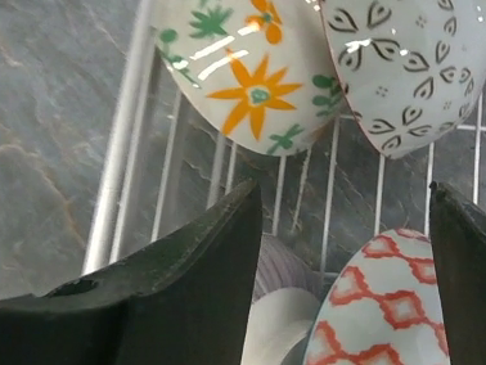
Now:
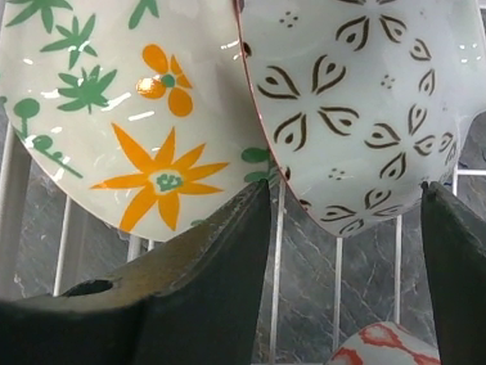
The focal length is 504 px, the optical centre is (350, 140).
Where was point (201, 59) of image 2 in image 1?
[289, 7]
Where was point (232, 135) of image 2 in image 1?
[306, 63]
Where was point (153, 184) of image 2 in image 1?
[248, 97]
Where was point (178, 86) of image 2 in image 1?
[272, 22]
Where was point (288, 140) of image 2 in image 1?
[348, 63]
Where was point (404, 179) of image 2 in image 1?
[432, 100]
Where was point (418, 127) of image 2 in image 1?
[443, 59]
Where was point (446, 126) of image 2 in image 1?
[465, 63]
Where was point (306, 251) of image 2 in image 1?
[351, 196]
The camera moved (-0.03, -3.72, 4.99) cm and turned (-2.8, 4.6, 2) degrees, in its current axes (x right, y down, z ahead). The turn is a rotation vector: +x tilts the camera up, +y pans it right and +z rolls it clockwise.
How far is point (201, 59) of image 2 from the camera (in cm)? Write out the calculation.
Same point in image 1: (289, 7)
Lens distortion: small
With the camera's turn undone = (289, 7) rotated by (2.8, -4.6, -2) degrees = (241, -19)
Disparity in y = -19 - 59 = -78 px
Pixels from centre = -19 - 140 = -159 px
Depth = (focal length × move down - pixels from centre × move ahead) / disparity = (504 × (-3.72) - (-159) × 4.99) / (-78) = (-1874.88 - (-793.41)) / (-78) = -1081.47 / (-78) = 13.9 cm
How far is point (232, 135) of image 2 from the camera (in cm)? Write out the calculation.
Same point in image 1: (306, 63)
Lens distortion: small
With the camera's turn undone = (306, 63) rotated by (2.8, -4.6, -2) degrees = (261, 39)
Disparity in y = 39 - 135 = -96 px
Pixels from centre = 39 - 140 = -101 px
Depth = (focal length × move down - pixels from centre × move ahead) / disparity = (504 × (-3.72) - (-101) × 4.99) / (-96) = (-1874.88 - (-503.99)) / (-96) = -1370.89 / (-96) = 14.3 cm
